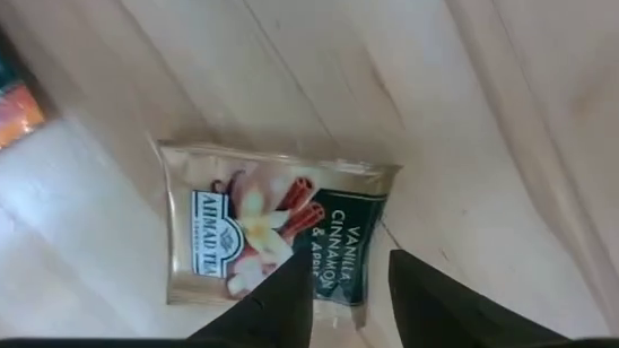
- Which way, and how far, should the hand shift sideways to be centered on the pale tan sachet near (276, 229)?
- Left: 2.4 cm.
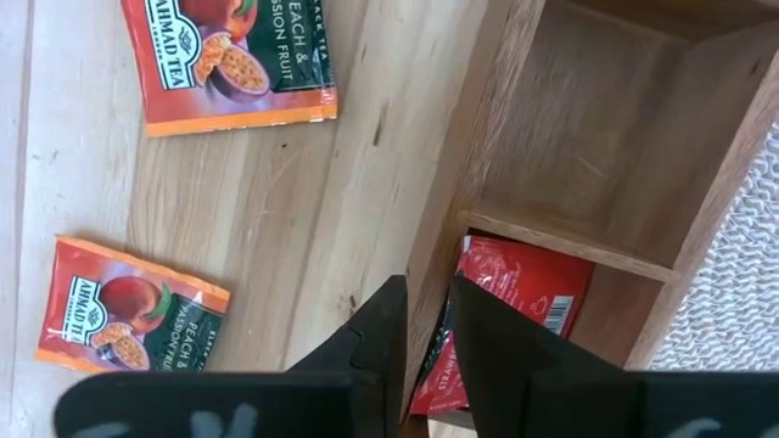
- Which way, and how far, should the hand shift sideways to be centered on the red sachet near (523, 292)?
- Right: 3.2 cm.
